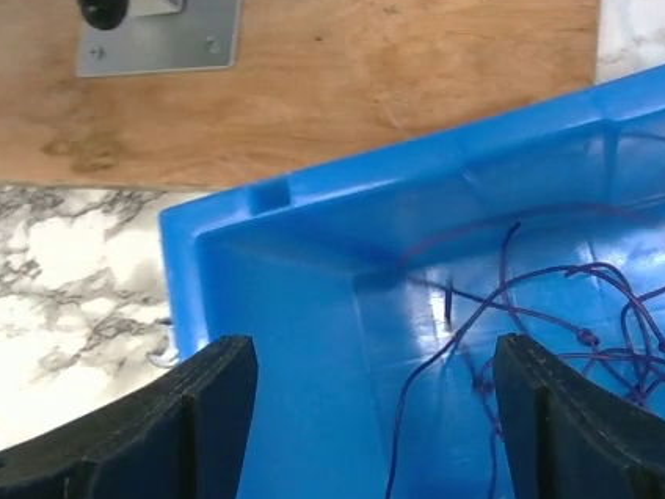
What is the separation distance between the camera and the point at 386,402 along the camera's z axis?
0.855ft

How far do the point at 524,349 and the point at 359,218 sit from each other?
0.074m

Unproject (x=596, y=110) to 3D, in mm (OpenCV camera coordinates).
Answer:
(62, -33, 140)

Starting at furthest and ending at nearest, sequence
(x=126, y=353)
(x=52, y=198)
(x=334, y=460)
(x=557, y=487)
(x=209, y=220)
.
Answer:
(x=52, y=198) > (x=126, y=353) > (x=334, y=460) > (x=209, y=220) > (x=557, y=487)

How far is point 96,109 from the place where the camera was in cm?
34.6

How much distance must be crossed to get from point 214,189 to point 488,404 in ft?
0.543

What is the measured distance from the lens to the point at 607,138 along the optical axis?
15.1cm

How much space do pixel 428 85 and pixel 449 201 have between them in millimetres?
104

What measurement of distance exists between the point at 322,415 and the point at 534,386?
122 mm

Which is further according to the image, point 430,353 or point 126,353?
point 126,353

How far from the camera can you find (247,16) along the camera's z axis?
0.312m

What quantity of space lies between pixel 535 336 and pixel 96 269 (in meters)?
0.237

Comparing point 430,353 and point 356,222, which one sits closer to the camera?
point 356,222

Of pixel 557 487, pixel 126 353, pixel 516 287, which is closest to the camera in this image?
pixel 557 487

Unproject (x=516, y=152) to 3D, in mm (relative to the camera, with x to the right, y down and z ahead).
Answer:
(46, -24, 150)

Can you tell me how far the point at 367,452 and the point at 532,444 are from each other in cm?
14.1

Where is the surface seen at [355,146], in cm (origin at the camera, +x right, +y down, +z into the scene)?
(1.1, -4.6, 27.8)

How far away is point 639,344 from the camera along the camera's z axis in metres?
0.222

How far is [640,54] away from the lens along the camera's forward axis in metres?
0.243

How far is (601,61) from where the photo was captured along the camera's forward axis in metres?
0.249

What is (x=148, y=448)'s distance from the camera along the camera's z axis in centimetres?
8.9

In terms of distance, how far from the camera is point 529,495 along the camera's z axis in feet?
0.376

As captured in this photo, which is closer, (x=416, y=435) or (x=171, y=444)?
(x=171, y=444)
